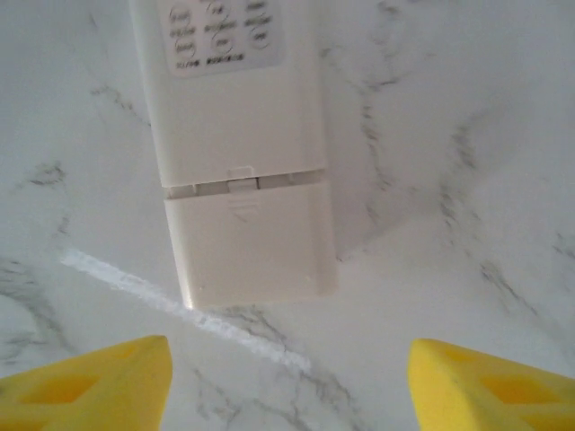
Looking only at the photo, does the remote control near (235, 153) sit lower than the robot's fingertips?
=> no
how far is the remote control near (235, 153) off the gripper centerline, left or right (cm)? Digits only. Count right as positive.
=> -1.7
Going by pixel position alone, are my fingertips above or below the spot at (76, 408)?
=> above
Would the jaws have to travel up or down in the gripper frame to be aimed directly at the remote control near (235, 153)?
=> up
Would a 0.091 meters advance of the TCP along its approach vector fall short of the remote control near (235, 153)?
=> no
